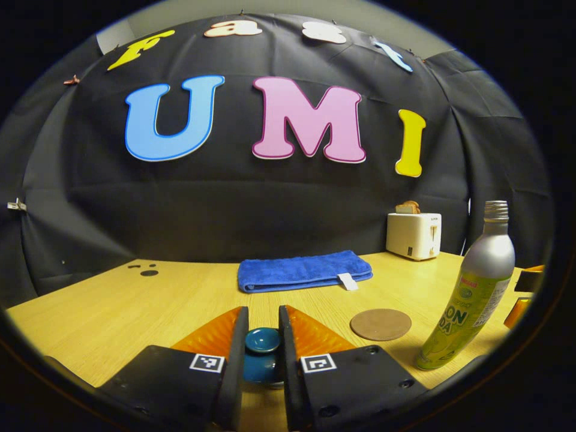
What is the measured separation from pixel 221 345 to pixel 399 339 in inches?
9.14

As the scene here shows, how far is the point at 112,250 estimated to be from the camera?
46.7 cm

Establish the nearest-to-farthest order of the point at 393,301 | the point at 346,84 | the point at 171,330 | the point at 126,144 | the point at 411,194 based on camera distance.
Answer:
the point at 171,330
the point at 393,301
the point at 126,144
the point at 346,84
the point at 411,194

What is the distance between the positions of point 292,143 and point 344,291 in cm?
47.1

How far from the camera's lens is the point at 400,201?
0.707 meters

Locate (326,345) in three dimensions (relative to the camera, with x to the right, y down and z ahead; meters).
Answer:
(0.022, 0.076, 0.078)

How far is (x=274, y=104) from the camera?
1.605ft

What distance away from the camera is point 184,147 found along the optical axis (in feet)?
1.508

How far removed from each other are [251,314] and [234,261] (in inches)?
13.07

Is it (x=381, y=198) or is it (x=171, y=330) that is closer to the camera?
(x=171, y=330)

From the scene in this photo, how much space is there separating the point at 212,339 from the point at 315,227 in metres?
0.568

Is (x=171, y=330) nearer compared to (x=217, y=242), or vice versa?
(x=171, y=330)

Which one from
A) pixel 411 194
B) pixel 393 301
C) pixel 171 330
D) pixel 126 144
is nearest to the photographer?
pixel 171 330

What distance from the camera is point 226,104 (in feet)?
1.508

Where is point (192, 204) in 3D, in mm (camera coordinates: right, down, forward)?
(-277, -38, 521)

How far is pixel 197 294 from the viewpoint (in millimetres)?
353

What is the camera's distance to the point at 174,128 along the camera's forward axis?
0.436m

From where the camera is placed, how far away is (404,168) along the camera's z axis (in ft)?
2.161

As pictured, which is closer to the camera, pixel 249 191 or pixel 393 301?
pixel 393 301

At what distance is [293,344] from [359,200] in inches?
25.18

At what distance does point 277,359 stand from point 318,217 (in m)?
0.560

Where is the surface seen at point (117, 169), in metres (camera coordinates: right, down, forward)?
(-0.529, -0.175, 0.419)

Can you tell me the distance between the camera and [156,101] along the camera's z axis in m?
0.391
